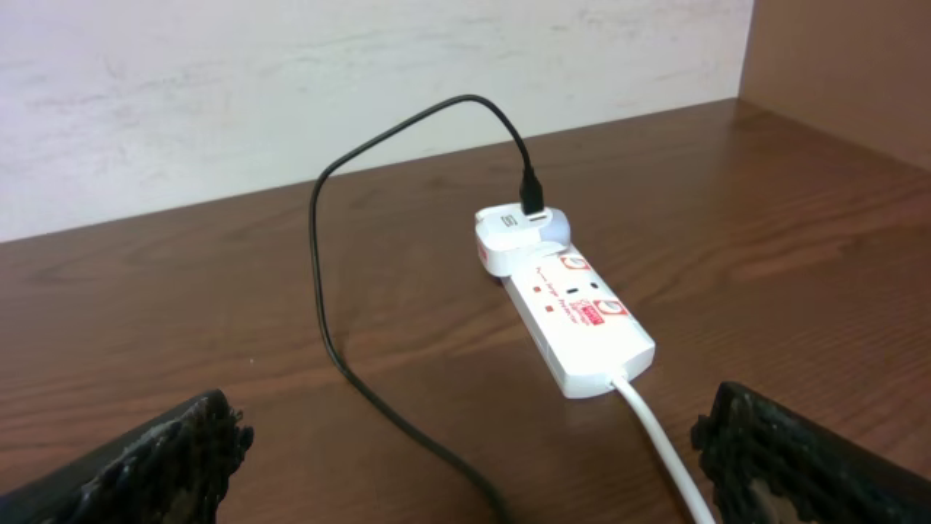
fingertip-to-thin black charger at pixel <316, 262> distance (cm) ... 35.0
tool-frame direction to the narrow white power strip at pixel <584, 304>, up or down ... down
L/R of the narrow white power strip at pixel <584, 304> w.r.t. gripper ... right
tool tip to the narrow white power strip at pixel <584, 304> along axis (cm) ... 19.8
